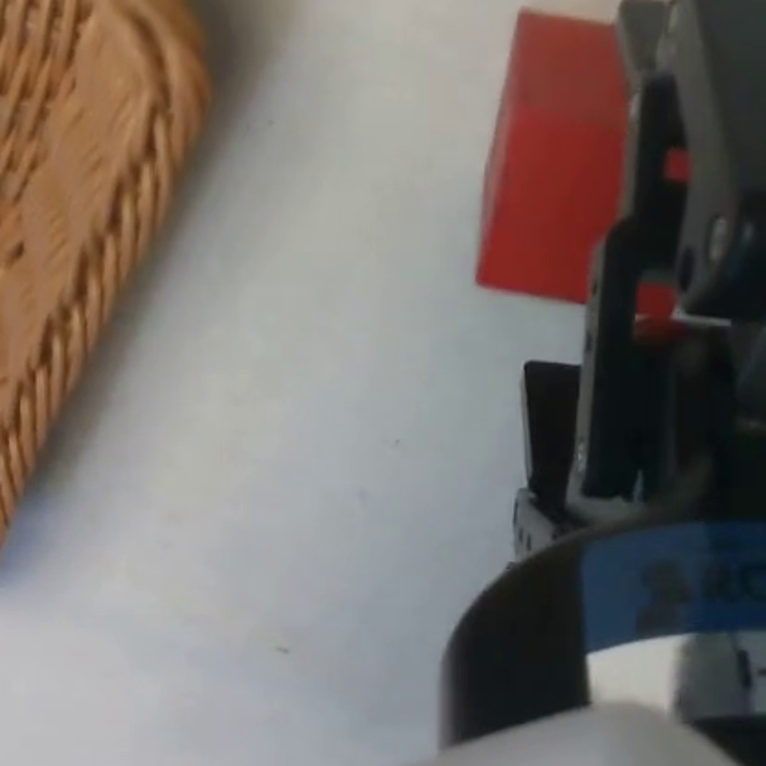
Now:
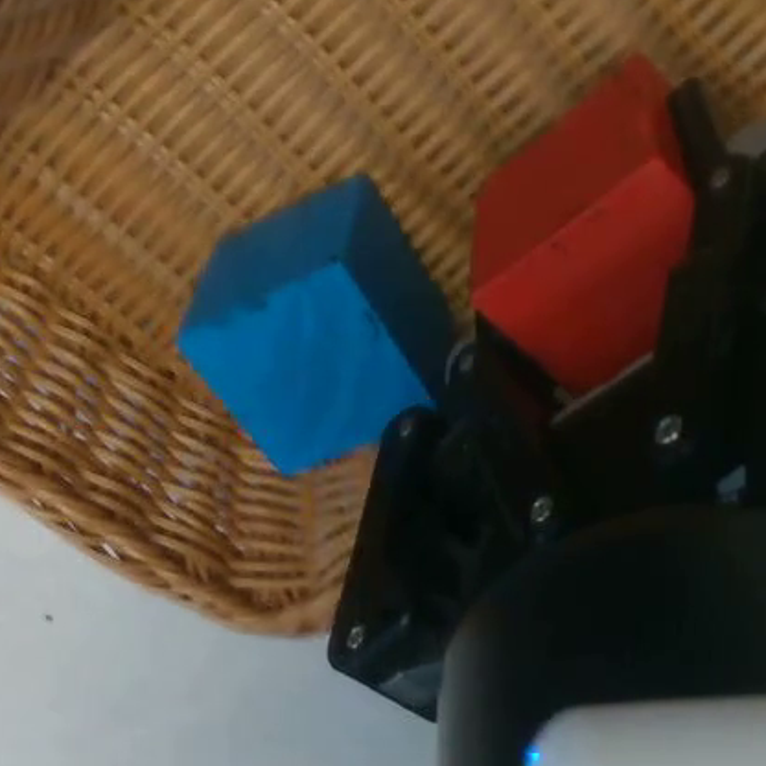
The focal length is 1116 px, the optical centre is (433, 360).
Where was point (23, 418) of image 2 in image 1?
out of view
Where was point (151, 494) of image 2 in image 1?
out of view
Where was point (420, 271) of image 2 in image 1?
out of view
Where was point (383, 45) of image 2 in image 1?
out of view
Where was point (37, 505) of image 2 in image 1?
out of view
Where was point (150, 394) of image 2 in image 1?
out of view
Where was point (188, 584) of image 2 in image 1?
out of view
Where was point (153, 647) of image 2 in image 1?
out of view
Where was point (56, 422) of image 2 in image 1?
out of view
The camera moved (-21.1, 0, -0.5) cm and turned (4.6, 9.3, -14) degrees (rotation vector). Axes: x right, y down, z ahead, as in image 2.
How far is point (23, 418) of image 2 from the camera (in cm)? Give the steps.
Match in image 1: out of view, so can't triangulate
Estimated depth ≈ 31.8 cm
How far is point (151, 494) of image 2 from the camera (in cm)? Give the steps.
Match in image 1: out of view, so can't triangulate
Estimated depth ≈ 33.4 cm
